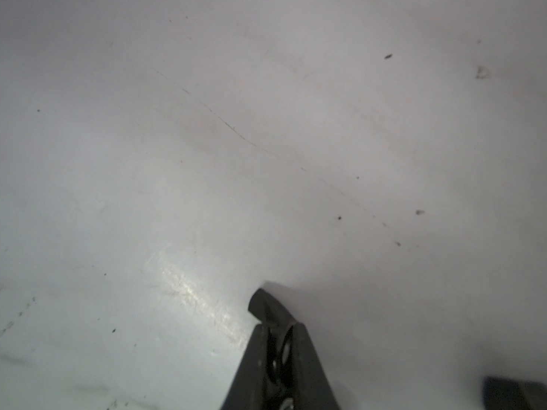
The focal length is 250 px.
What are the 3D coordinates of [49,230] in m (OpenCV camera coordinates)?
(-0.110, 0.011, 0.126)

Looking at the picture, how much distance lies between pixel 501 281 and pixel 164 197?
13.7cm

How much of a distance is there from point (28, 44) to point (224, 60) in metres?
0.10

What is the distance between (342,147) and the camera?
0.10 meters

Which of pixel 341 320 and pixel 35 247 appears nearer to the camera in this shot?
pixel 341 320

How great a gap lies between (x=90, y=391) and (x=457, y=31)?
0.710 ft

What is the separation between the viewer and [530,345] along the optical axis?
90 mm

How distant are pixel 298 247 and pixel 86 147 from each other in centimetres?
10.9

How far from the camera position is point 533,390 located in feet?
0.26

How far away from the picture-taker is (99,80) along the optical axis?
0.384 ft

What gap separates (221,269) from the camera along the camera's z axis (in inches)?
4.33

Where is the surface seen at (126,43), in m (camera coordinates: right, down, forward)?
(-0.068, -0.070, 0.114)

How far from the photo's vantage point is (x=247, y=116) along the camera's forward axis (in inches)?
4.11

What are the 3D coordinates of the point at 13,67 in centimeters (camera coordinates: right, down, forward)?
(-13.1, -6.5, 12.6)

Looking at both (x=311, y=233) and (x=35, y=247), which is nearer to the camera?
(x=311, y=233)

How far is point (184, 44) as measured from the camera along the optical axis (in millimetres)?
108

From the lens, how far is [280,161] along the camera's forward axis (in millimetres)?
103

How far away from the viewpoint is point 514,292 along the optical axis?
9.0 centimetres

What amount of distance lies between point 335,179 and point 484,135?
5.6 centimetres

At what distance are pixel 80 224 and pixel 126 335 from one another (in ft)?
0.18

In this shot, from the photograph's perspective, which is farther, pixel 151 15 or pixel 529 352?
pixel 151 15
